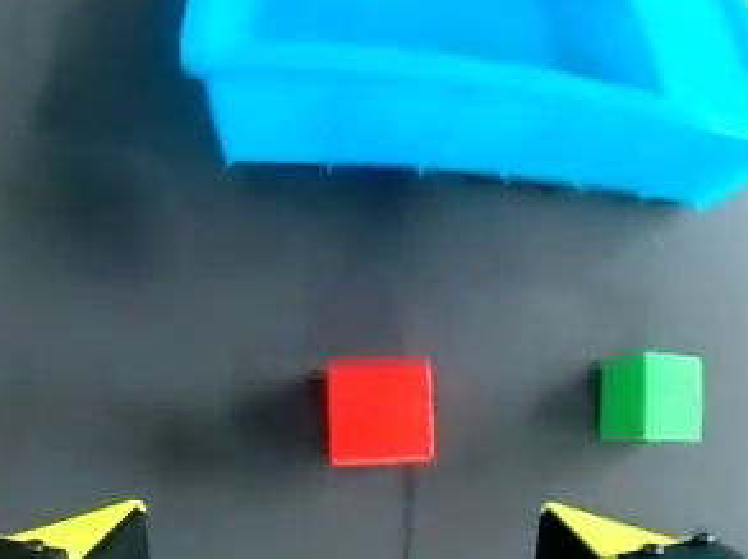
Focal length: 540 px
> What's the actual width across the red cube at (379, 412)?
Roughly 3.2 centimeters.
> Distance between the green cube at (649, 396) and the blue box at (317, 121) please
Roughly 14.3 centimeters.
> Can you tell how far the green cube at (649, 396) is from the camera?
Roughly 15.9 centimeters.
